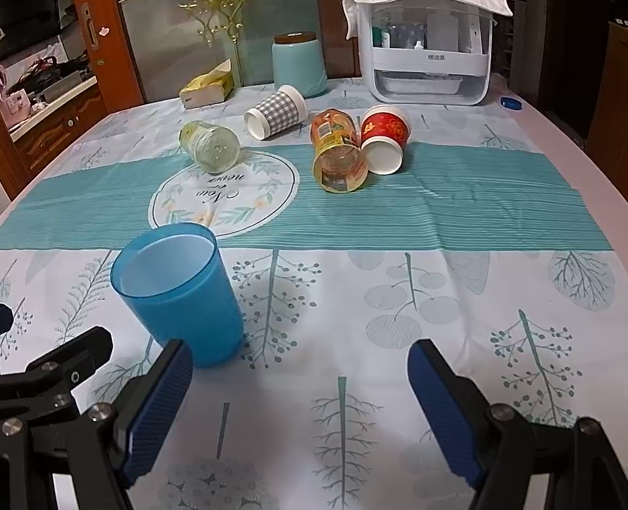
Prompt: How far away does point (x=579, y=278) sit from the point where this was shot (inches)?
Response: 10.6

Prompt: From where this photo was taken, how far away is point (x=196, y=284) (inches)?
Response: 7.2

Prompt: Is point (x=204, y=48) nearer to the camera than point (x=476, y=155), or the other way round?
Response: point (x=476, y=155)

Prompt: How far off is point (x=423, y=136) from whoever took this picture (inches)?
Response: 19.4

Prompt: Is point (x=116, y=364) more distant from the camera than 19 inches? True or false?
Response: False

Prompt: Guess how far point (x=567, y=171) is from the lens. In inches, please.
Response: 16.1

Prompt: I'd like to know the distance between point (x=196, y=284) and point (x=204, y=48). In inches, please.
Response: 32.3

